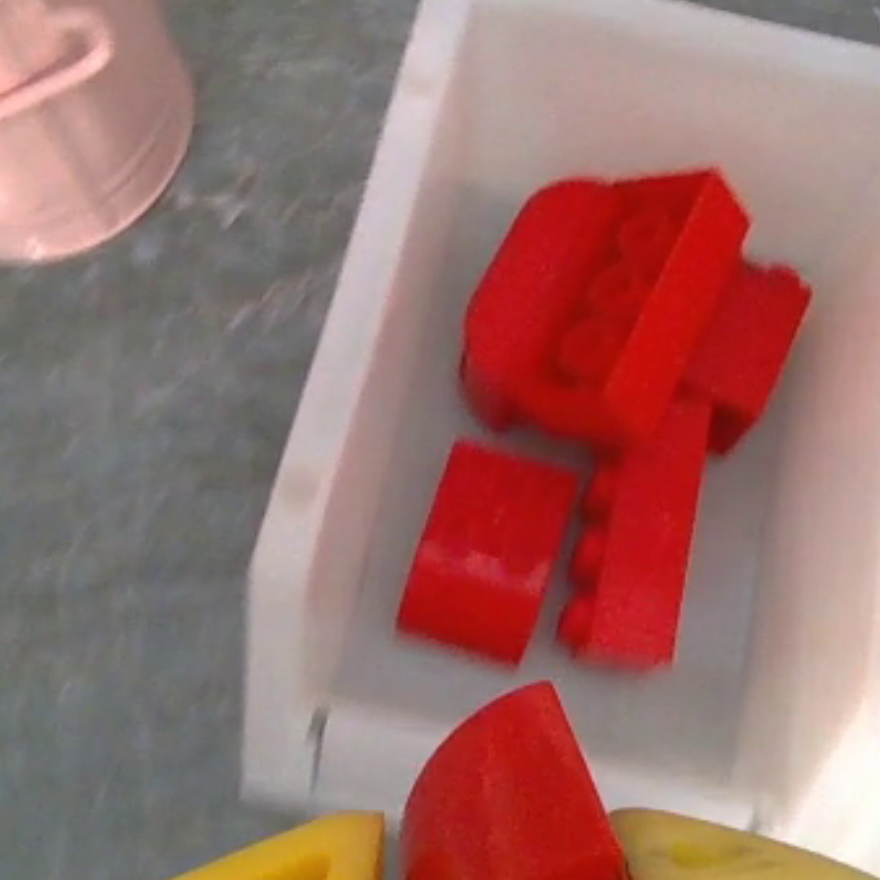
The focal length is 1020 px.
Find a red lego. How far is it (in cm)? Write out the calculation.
Position in the image: (499, 517)
Edges: (457, 645), (519, 458)
Span in pixels = sqrt((519 - 457)**2 + (645 - 458)**2) = 197 px
Physical span ~ 4.7 cm
Distance = focal length * physical span / span in pixels = 1020 * 4.7 / 197 = 24.3 cm
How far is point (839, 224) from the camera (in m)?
0.248
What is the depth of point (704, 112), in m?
0.233
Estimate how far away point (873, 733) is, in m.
0.183
